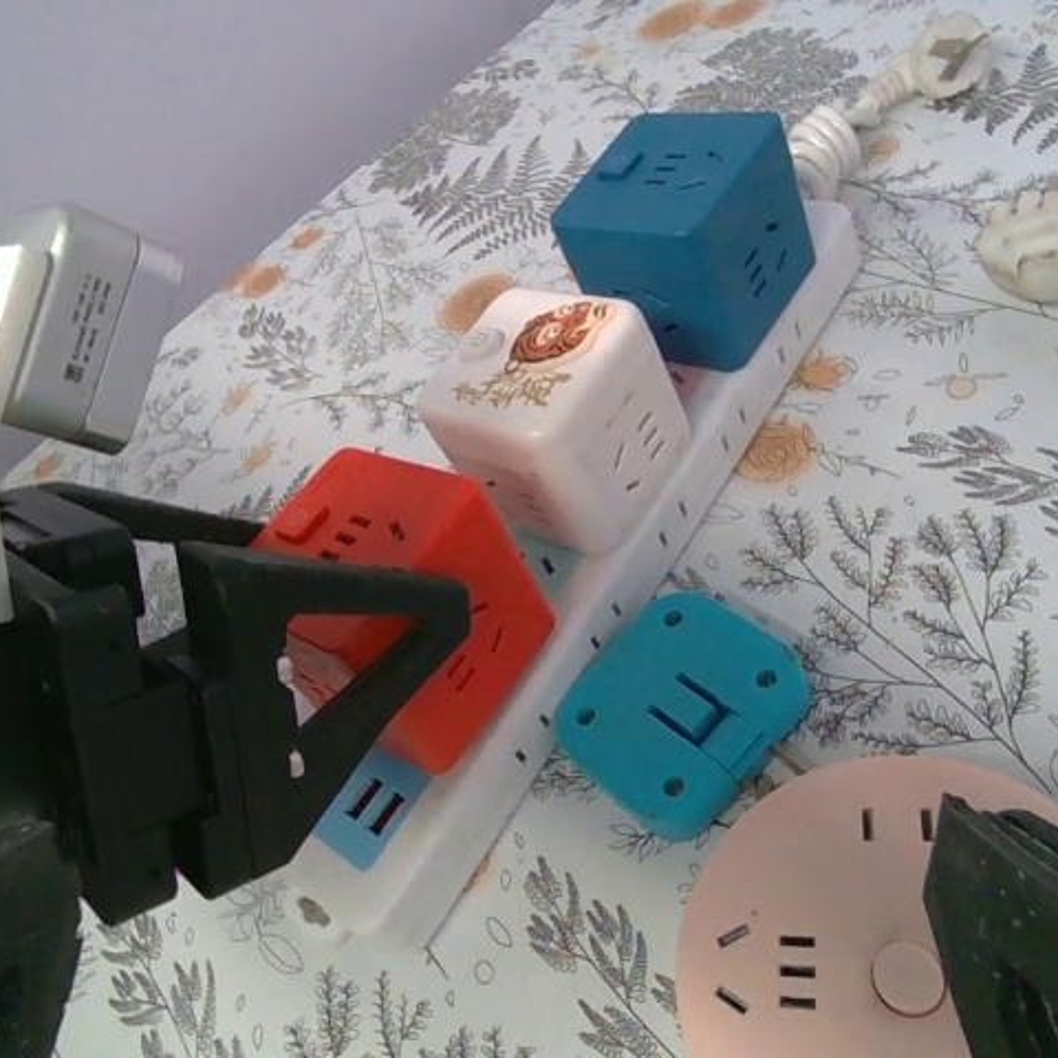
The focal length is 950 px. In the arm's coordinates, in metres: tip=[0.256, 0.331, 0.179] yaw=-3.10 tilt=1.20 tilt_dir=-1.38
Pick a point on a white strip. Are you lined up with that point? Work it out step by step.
White strip: pixel (743, 419)
Spot straight below the gripper: below the image
Offset right in the image ≈ 0.025 m
Offset up in the image ≈ 0.210 m
Image right, in the arm's axes = (cos(yaw), sin(yaw)) = (cos(-3.10), sin(-3.10)) = (-0.999, -0.042)
Image up, in the arm's axes = (-sin(yaw), cos(yaw)) = (0.042, -0.999)
Move = offset right · image right + offset up · image up = 0.025 · (-0.999, -0.042) + 0.210 · (0.042, -0.999) = (-0.016, -0.211) m
Target = tip + move = (0.256, 0.331) + (-0.016, -0.211) = (0.240, 0.120) m
Length of the move = √((-0.016)² + (-0.211)²) = 0.212 m
Lined up (within 0.02 m)? 0.212 ≥ 0.02, so no
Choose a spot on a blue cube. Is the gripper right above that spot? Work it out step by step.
Blue cube: pixel (699, 232)
Spot straight below the gripper: below the image
Offset right in the image ≈ 0.028 m
Offset up in the image ≈ 0.217 m
Image right, in the arm's axes = (cos(yaw), sin(yaw)) = (cos(-3.10), sin(-3.10)) = (-0.999, -0.042)
Image up, in the arm's axes = (-sin(yaw), cos(yaw)) = (0.042, -0.999)
Move = offset right · image right + offset up · image up = 0.028 · (-0.999, -0.042) + 0.217 · (0.042, -0.999) = (-0.019, -0.218) m
Target = tip + move = (0.256, 0.331) + (-0.019, -0.218) = (0.237, 0.113) m
Length of the move = √((-0.019)² + (-0.218)²) = 0.219 m
Lined up (within 0.02 m)? 0.219 ≥ 0.02, so no
